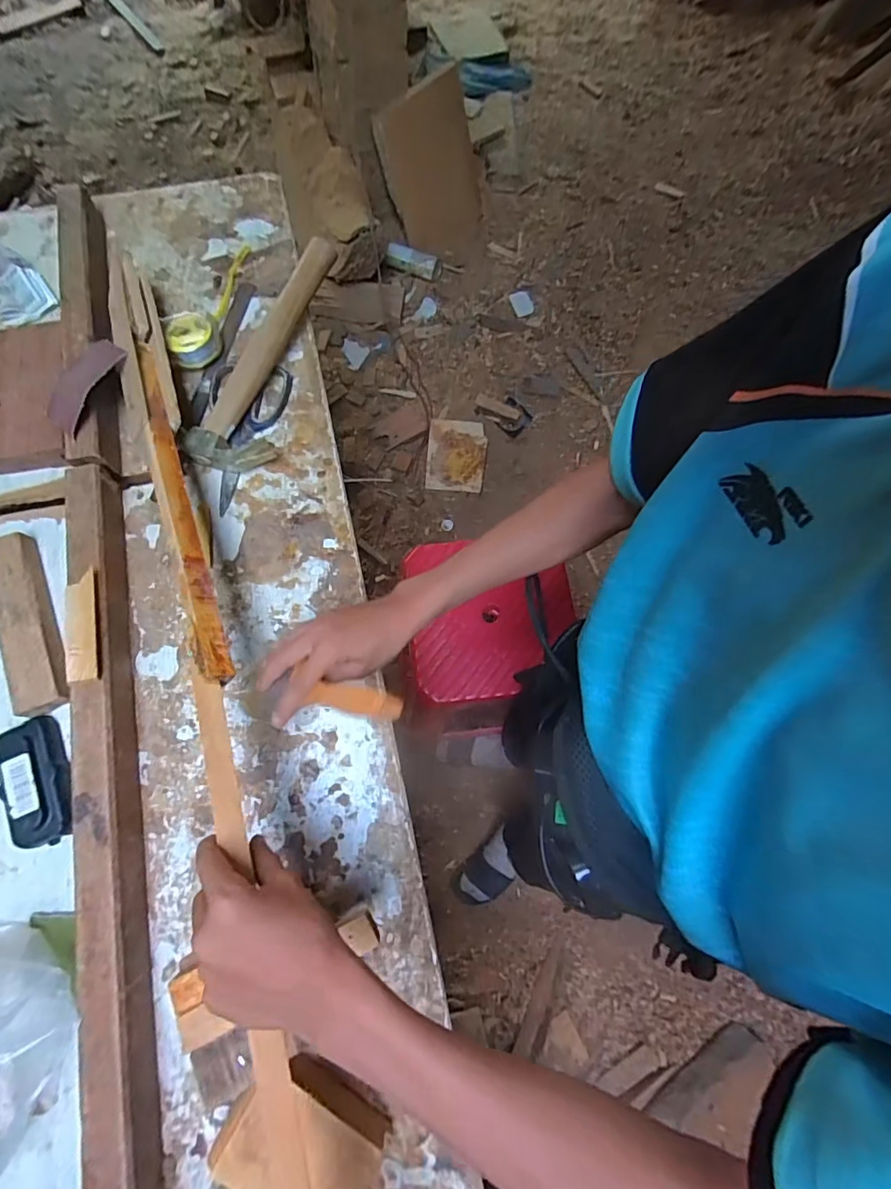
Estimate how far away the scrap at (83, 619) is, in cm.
44.1
